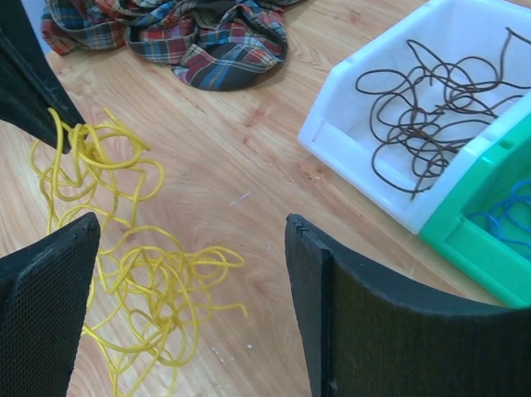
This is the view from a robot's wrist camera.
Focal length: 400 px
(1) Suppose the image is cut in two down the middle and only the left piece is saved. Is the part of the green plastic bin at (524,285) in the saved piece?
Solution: no
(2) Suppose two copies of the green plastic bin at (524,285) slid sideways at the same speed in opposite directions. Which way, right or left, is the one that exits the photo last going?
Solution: left
